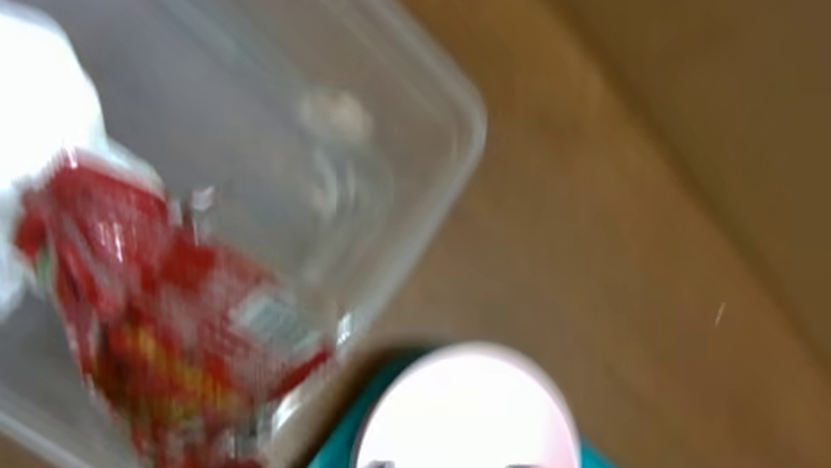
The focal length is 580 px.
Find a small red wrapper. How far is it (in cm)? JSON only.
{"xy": [194, 346], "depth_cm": 18.5}
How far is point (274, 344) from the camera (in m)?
0.195
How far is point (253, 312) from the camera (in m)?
0.197
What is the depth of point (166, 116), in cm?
27.8
